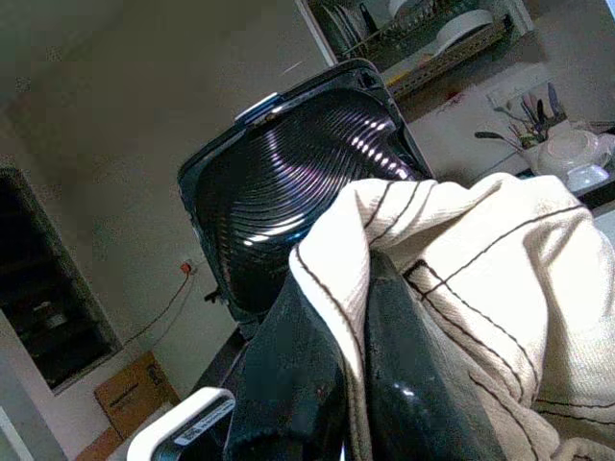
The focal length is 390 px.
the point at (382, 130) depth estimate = 740 millimetres.
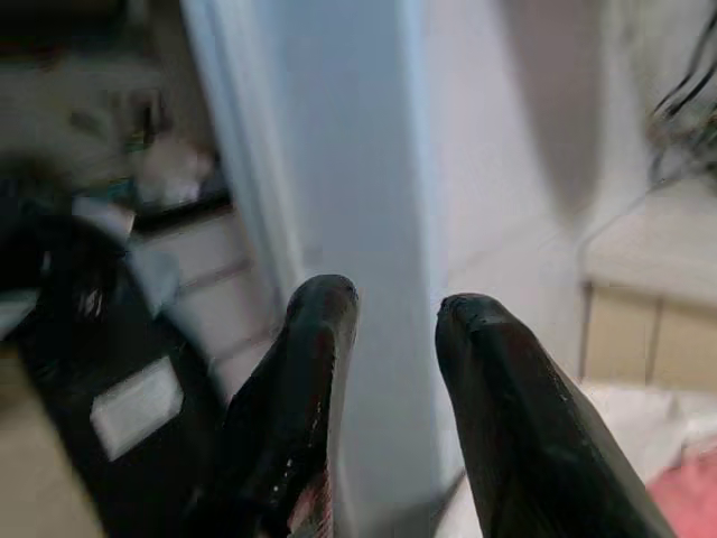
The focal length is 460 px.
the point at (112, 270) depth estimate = 351 millimetres.
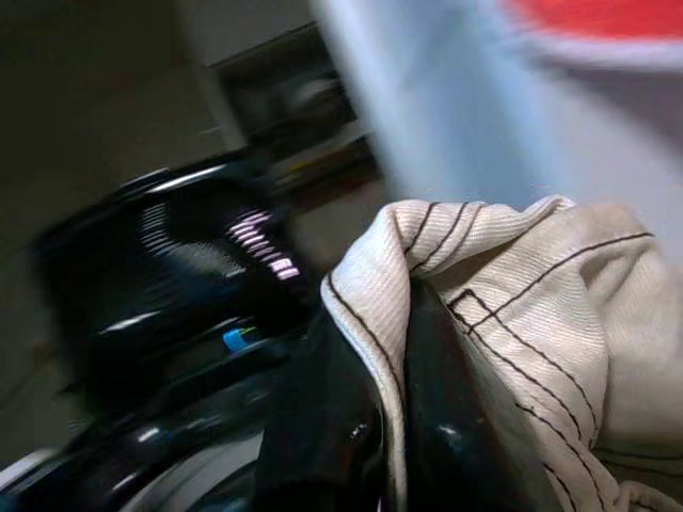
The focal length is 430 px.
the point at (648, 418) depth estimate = 95 millimetres.
